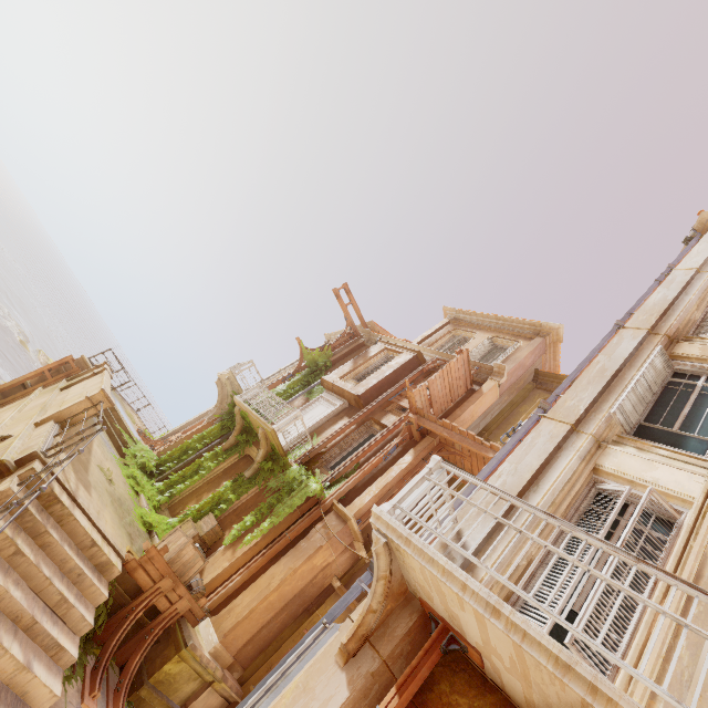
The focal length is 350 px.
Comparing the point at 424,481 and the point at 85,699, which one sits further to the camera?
the point at 85,699

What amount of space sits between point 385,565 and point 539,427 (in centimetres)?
400

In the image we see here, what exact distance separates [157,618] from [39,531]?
11.3 feet

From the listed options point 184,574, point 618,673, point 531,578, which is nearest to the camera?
point 618,673

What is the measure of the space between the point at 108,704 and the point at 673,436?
10987 millimetres

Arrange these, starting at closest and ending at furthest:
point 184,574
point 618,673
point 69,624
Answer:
point 618,673 < point 69,624 < point 184,574

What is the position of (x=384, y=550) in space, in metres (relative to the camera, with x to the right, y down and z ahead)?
(0.35, 2.26, 4.07)

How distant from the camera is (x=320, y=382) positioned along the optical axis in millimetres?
17547

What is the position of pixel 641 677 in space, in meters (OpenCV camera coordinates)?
(2.00, 2.26, 2.47)

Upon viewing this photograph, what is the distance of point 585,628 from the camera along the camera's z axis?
152 inches

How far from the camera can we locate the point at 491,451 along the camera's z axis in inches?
407

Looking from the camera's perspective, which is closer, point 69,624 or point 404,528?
point 404,528

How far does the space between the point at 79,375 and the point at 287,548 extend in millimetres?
11514

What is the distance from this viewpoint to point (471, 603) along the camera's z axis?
10.4ft

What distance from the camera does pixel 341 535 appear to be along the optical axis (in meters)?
10.0

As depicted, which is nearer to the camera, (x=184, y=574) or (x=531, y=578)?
(x=531, y=578)

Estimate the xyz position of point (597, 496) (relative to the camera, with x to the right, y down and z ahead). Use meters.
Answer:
(3.86, 2.25, 5.60)

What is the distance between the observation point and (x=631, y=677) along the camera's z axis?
3.53 m

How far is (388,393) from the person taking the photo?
49.4 ft

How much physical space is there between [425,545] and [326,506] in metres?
7.83

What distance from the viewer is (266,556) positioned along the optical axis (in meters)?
9.88

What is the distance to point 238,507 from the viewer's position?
1207cm

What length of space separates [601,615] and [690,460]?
2906mm
